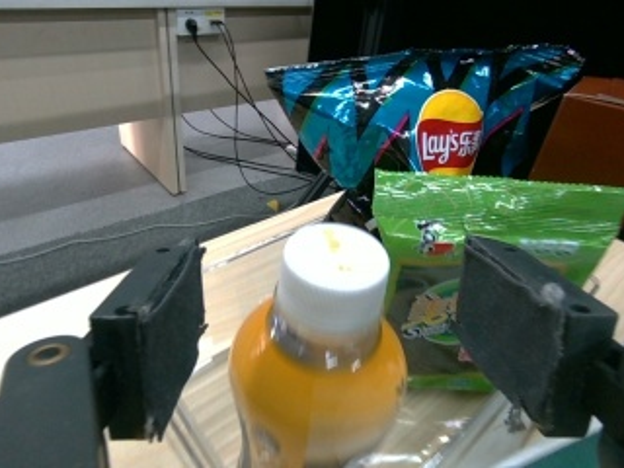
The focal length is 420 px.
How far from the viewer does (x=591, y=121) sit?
0.206m

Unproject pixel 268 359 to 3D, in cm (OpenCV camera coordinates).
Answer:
(-1.3, 3.7, 12.2)

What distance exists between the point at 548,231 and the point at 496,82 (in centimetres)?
9.5

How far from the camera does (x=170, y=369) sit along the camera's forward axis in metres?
0.080

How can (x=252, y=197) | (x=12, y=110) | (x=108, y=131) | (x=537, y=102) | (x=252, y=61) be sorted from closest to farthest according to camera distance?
(x=537, y=102) < (x=12, y=110) < (x=252, y=61) < (x=252, y=197) < (x=108, y=131)

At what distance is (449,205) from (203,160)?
6.149 ft

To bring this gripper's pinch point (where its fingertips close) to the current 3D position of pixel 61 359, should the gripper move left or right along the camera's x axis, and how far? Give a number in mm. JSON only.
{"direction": "left", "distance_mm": 42}

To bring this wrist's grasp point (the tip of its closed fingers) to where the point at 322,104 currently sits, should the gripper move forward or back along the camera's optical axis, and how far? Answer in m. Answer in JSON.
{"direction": "forward", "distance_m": 0.095}

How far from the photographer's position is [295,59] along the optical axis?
66.39 inches

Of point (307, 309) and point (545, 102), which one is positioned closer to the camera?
point (307, 309)

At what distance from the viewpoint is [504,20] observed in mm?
1054

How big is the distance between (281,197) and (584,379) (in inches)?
67.64

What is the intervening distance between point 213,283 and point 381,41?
1103mm

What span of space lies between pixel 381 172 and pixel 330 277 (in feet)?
0.377

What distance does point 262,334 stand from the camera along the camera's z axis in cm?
11.3

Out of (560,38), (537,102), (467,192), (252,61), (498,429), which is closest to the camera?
(467,192)

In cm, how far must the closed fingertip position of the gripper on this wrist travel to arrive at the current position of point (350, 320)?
1.7

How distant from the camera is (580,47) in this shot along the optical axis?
96.8 cm

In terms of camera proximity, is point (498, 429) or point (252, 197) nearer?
point (498, 429)

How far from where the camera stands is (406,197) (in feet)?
0.653

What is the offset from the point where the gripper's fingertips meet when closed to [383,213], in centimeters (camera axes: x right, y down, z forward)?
(2.7, -1.7, 8.5)

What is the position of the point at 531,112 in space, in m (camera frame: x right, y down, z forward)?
(0.125, -0.070, 0.245)

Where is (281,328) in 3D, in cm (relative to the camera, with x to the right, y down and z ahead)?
(-0.8, 2.5, 11.4)

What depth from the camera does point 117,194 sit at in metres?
1.647

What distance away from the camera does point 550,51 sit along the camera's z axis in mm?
236

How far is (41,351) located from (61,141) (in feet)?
7.378

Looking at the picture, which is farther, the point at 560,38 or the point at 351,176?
the point at 560,38
